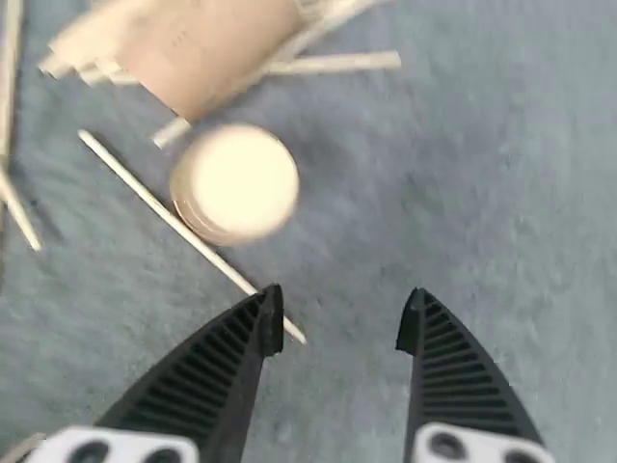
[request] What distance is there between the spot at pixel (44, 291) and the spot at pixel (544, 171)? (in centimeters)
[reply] Somewhere around 36 centimeters.
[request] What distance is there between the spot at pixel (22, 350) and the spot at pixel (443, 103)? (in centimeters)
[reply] Somewhere around 32 centimeters.
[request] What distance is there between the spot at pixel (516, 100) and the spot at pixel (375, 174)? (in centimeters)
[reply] Somewhere around 13 centimeters.
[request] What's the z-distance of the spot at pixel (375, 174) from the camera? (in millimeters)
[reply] It's roughly 312 millimeters from the lens.
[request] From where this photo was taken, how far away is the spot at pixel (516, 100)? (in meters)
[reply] The camera is 0.34 meters from the spot at pixel (516, 100).
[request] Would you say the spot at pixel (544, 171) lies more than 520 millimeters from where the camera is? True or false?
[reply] false
